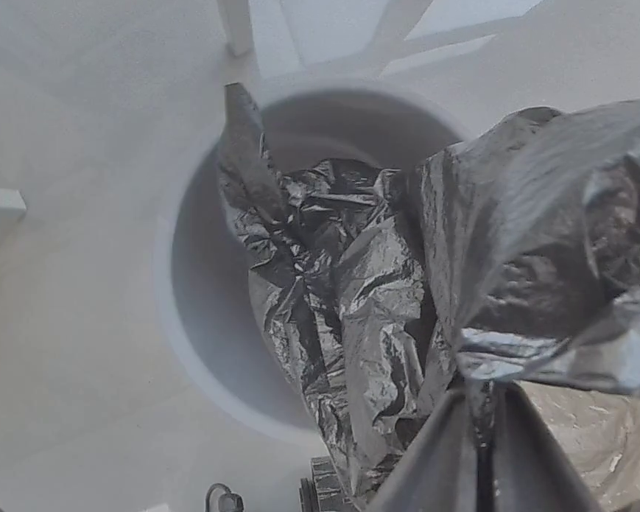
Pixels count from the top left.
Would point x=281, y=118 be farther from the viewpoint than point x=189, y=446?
no
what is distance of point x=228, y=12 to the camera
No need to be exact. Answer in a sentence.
I'd say 13 inches.
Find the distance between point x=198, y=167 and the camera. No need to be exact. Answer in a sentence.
The camera is 8 inches from point x=198, y=167.
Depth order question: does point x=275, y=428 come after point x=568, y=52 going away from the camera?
no
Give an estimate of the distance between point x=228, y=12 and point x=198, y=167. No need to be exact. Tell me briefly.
About 9 inches.
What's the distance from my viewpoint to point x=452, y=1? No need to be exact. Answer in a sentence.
The depth is 18 inches.
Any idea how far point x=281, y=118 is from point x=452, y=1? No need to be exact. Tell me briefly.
Estimated: 16 inches.
